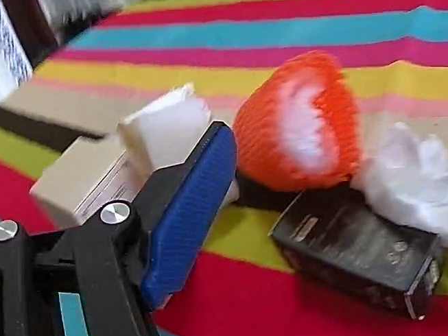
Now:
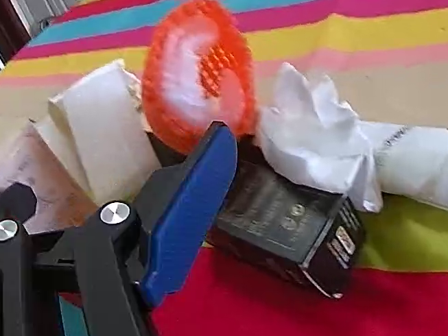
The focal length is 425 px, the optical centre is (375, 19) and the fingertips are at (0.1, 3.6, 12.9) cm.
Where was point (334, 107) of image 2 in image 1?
[443, 163]
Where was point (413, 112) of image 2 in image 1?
out of view
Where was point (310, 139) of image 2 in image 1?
[411, 186]
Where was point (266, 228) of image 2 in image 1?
[371, 261]
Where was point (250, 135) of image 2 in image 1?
[348, 179]
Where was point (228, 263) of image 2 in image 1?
[316, 289]
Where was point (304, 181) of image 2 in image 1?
[409, 223]
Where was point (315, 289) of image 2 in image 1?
[406, 313]
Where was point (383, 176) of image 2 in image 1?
out of view
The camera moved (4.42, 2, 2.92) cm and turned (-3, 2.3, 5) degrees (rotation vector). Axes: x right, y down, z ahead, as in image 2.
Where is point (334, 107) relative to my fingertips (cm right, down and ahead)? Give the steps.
In image 1: (443, 163)
Lens distortion: small
Corrected for the turn = (443, 163) rotated by (3, -2.3, -5) degrees = (436, 132)
Disparity in x = 436 - 334 = 102 px
Pixels from centre = 436 - 375 = 61 px
Depth = (focal length × move right - pixels from centre × move ahead) / disparity = (425 × 4.42 - 61 × 2.92) / 102 = (1878.5 - 178.12) / 102 = 1700.38 / 102 = 16.7 cm
Right of the camera = (x - centre x) × depth / focal length = (334 - 375) × 16.7 / 425 = -1.6 cm
Down from the camera = (y - centre y) × depth / focal length = (107 - 19) × 16.7 / 425 = 3.5 cm
From the fingertips = (right, down, depth) - fingertips = (-1.6, 3.5, 16.7) - (0.1, 3.6, 12.9) = (-1.7, -0.1, 3.8) cm
If I closed now, would that point be between the fingertips? no
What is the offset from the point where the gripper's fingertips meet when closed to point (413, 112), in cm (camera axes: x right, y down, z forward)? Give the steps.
In image 1: out of view, so can't triangulate
Depth ≈ 24.8 cm
Right of the camera = (x - centre x) × depth / focal length = (413 - 375) × 24.8 / 425 = 2.2 cm
Down from the camera = (y - centre y) × depth / focal length = (112 - 19) × 24.8 / 425 = 5.4 cm
From the fingertips = (right, down, depth) - fingertips = (2.2, 5.4, 24.8) - (0.1, 3.6, 12.9) = (2.1, 1.8, 11.9) cm
If I closed now, would that point be between the fingertips? no
